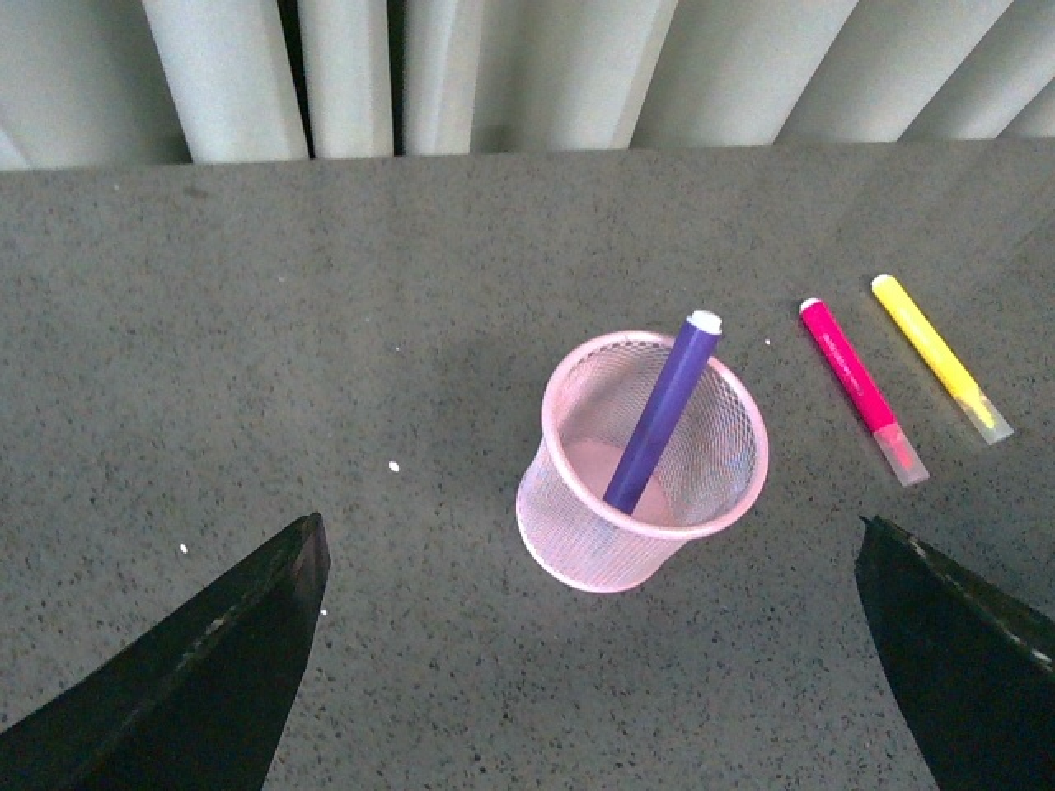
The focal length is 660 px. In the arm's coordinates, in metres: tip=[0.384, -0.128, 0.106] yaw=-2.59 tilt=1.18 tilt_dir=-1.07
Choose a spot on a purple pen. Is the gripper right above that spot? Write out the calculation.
Purple pen: at (701, 330)
Where the gripper would land: (476, 765)
Error right in the image ≈ 0.070 m
Error up in the image ≈ 0.132 m
Image right, in the arm's axes = (cos(yaw), sin(yaw)) = (cos(-2.59), sin(-2.59)) = (-0.852, -0.524)
Image up, in the arm's axes = (-sin(yaw), cos(yaw)) = (0.524, -0.852)
Move = error right * image right + error up * image up = 0.070 * (-0.852, -0.524) + 0.132 * (0.524, -0.852) = (0.010, -0.149) m
Target = tip + move = (0.384, -0.128) + (0.010, -0.149) = (0.394, -0.277) m
Distance to move = sqrt(0.010^2 + (-0.149)^2) = 0.149 m
Lined up (within 0.02 m)? 0.149 >= 0.02, so no
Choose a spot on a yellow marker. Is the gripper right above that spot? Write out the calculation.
Yellow marker: at (961, 386)
Where the gripper would land: (476, 765)
Error right in the image ≈ 0.300 m
Error up in the image ≈ 0.222 m
Image right, in the arm's axes = (cos(yaw), sin(yaw)) = (cos(-2.59), sin(-2.59)) = (-0.852, -0.524)
Image up, in the arm's axes = (-sin(yaw), cos(yaw)) = (0.524, -0.852)
Move = error right * image right + error up * image up = 0.300 * (-0.852, -0.524) + 0.222 * (0.524, -0.852) = (-0.139, -0.346) m
Target = tip + move = (0.384, -0.128) + (-0.139, -0.346) = (0.245, -0.474) m
Distance to move = sqrt((-0.139)^2 + (-0.346)^2) = 0.373 m
Lined up (within 0.02 m)? 0.373 >= 0.02, so no
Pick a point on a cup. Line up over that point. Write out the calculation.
Cup: at (602, 551)
Where the gripper would land: (476, 765)
Error right in the image ≈ 0.041 m
Error up in the image ≈ 0.067 m
Image right, in the arm's axes = (cos(yaw), sin(yaw)) = (cos(-2.59), sin(-2.59)) = (-0.852, -0.524)
Image up, in the arm's axes = (-sin(yaw), cos(yaw)) = (0.524, -0.852)
Move = error right * image right + error up * image up = 0.041 * (-0.852, -0.524) + 0.067 * (0.524, -0.852) = (0.000, -0.079) m
Target = tip + move = (0.384, -0.128) + (0.000, -0.079) = (0.384, -0.207) m
Distance to move = sqrt(0.000^2 + (-0.079)^2) = 0.079 m
Lined up before the move (within 0.02 m)? 0.079 >= 0.02, so no
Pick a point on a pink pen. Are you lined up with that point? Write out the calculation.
Pink pen: at (826, 330)
Where the gripper would land: (476, 765)
Error right in the image ≈ 0.211 m
Error up in the image ≈ 0.252 m
Image right, in the arm's axes = (cos(yaw), sin(yaw)) = (cos(-2.59), sin(-2.59)) = (-0.852, -0.524)
Image up, in the arm's axes = (-sin(yaw), cos(yaw)) = (0.524, -0.852)
Move = error right * image right + error up * image up = 0.211 * (-0.852, -0.524) + 0.252 * (0.524, -0.852) = (-0.048, -0.325) m
Target = tip + move = (0.384, -0.128) + (-0.048, -0.325) = (0.336, -0.453) m
Distance to move = sqrt((-0.048)^2 + (-0.325)^2) = 0.329 m
Lined up (within 0.02 m)? 0.329 >= 0.02, so no
